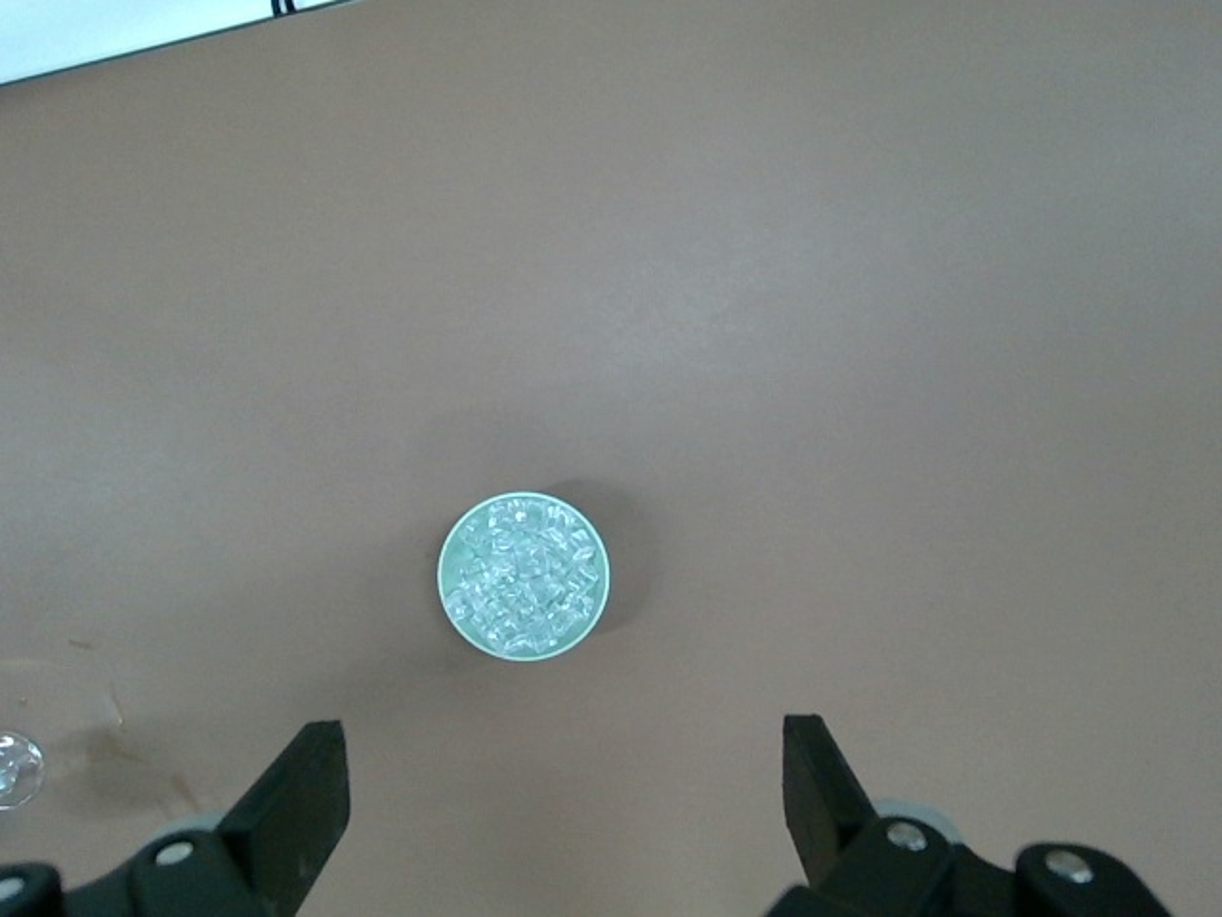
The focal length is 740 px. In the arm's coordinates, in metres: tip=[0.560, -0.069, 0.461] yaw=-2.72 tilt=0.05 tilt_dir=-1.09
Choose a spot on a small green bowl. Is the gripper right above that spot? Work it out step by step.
Small green bowl: at (455, 575)
Spot straight below the gripper: (599, 497)
Gap right in the image ≈ -0.114 m
Gap up in the image ≈ -0.057 m
Image right, in the arm's axes = (cos(yaw), sin(yaw)) = (cos(-2.72), sin(-2.72)) = (-0.912, -0.409)
Image up, in the arm's axes = (-sin(yaw), cos(yaw)) = (0.409, -0.912)
Move = gap right * image right + gap up * image up = -0.114 * (-0.912, -0.409) + (-0.057) * (0.409, -0.912) = (0.081, 0.099) m
Goal = tip + move = (0.560, -0.069) + (0.081, 0.099) = (0.641, 0.030) m
Distance to move = sqrt(0.081^2 + 0.099^2) = 0.128 m
Lined up (within 0.02 m)? 0.128 >= 0.02, so no
